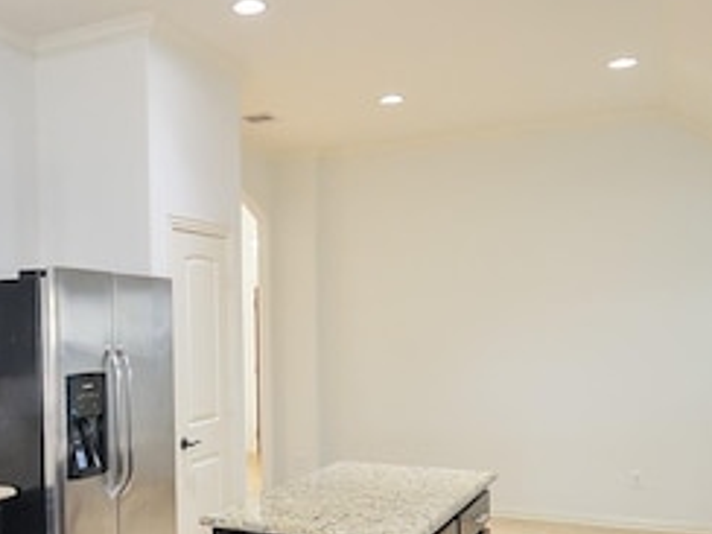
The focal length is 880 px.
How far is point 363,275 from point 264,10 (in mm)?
3224

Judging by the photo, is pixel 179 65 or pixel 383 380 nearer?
pixel 179 65

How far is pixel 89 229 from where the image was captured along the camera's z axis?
4219 millimetres

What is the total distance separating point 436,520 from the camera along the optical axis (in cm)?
260

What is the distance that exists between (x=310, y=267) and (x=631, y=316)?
2375 millimetres

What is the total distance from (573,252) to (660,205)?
2.02 ft

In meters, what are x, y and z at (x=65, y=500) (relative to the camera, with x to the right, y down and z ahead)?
(-1.13, 0.90, 3.23)

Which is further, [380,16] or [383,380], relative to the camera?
[383,380]

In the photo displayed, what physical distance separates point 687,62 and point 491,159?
192 cm

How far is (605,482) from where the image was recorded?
6444 millimetres

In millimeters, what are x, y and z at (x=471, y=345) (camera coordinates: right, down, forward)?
(825, 614, 6799)

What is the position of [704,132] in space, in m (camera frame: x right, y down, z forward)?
(2.20, -0.82, 6.33)

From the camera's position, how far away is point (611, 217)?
6.54 m

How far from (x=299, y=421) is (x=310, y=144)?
7.16 ft

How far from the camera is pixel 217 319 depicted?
473cm

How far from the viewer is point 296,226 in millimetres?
7210

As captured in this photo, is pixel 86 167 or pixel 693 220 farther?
pixel 693 220

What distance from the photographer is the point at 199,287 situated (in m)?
4.56

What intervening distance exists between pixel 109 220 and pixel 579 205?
3630 mm

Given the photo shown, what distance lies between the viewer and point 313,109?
19.6 ft

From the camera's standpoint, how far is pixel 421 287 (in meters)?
6.94
